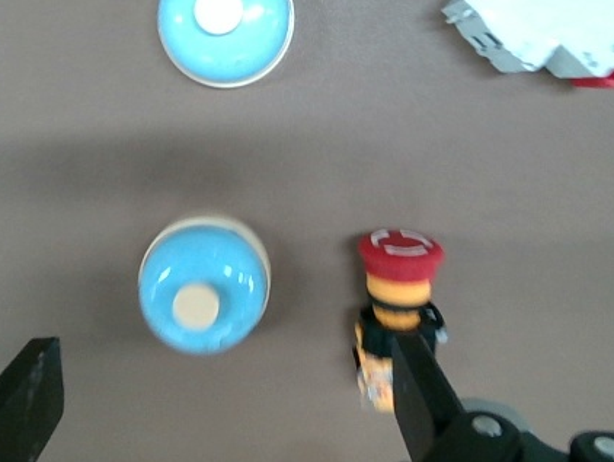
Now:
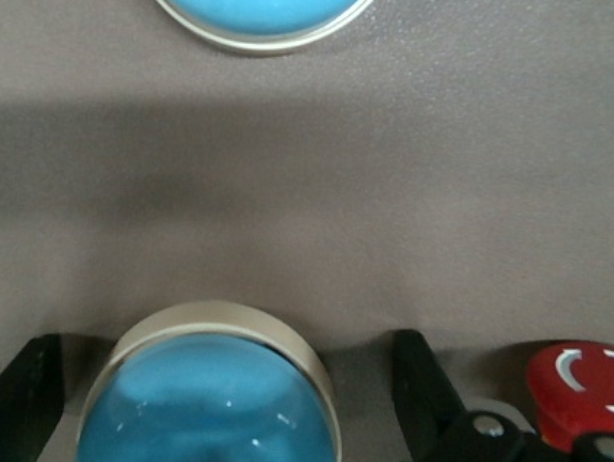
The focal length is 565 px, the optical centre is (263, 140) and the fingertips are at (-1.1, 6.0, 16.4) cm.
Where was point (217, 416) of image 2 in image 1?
[208, 262]
